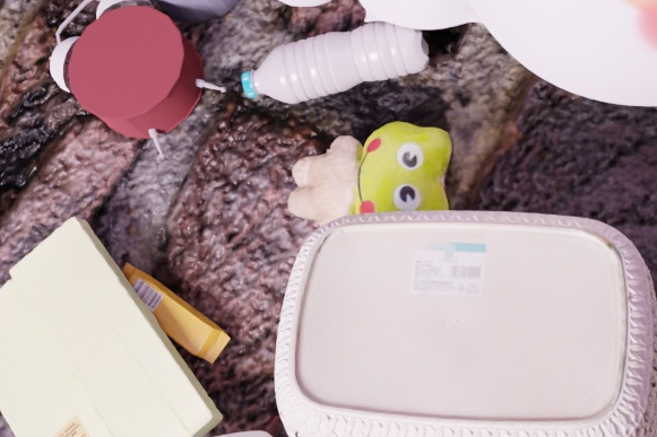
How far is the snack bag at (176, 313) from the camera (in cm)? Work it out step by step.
Opposite edges: (122, 266), (227, 344)
Real size ≈ 9.3 cm
Size in pixels = √((227 − 122)² + (344 − 266)²) = 131 px
Focal length ≈ 1040 px
Depth = focal length × real size ÷ size in pixels = 1040 × 9.3 ÷ 131 = 73.8 cm
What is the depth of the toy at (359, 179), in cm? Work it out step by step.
Opposite edges: (292, 174), (452, 156)
Real size ≈ 11.2 cm
Size in pixels = √((452 − 292)² + (174 − 156)²) = 161 px
Depth = focal length × real size ÷ size in pixels = 1040 × 11.2 ÷ 161 = 72.3 cm
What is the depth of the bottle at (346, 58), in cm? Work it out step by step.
Opposite edges: (241, 86), (423, 40)
Real size ≈ 13.6 cm
Size in pixels = √((423 − 241)² + (86 − 40)²) = 188 px
Depth = focal length × real size ÷ size in pixels = 1040 × 13.6 ÷ 188 = 75.2 cm
